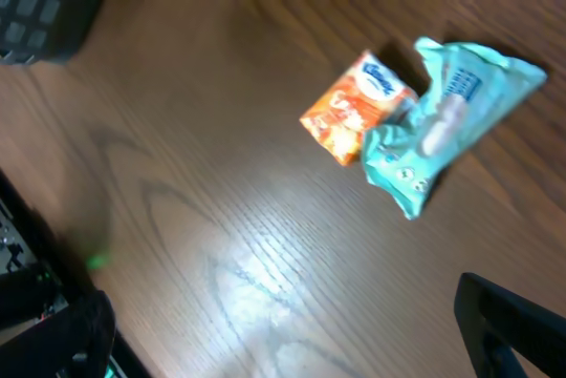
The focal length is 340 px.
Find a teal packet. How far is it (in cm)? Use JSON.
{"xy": [444, 100], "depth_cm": 21.8}
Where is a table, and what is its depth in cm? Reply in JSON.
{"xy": [203, 242], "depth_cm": 35.1}
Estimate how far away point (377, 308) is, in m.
0.283
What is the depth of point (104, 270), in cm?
41.3
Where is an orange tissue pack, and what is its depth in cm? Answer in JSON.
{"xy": [354, 105], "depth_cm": 24.8}
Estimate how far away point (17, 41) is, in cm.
34.9
